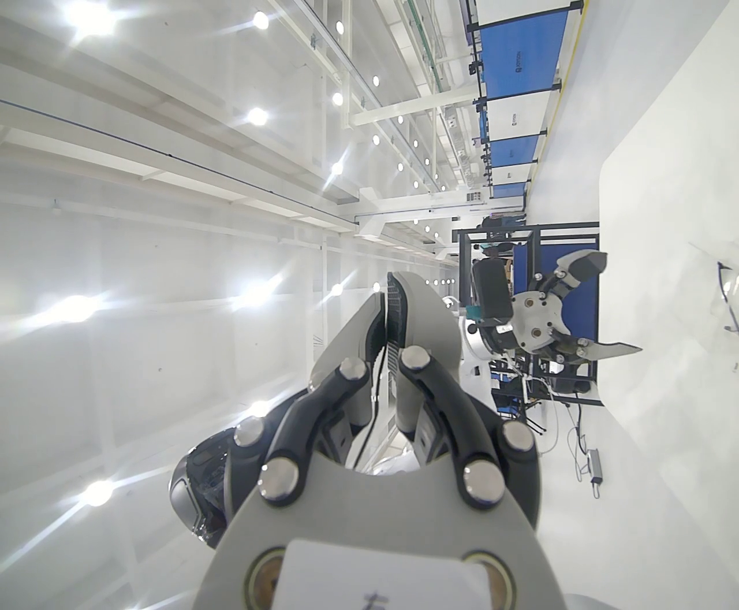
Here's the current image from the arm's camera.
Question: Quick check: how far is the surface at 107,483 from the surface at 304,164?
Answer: Roughly 443.1 cm.

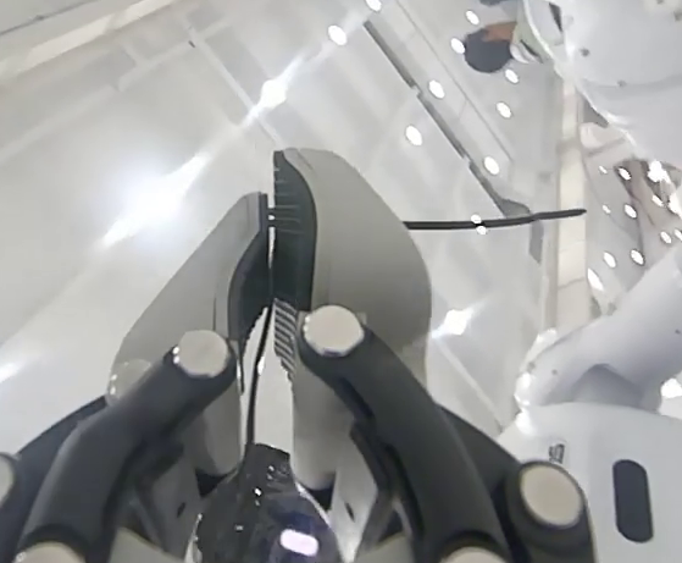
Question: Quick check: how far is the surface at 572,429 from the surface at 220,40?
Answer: Roughly 513.1 cm.

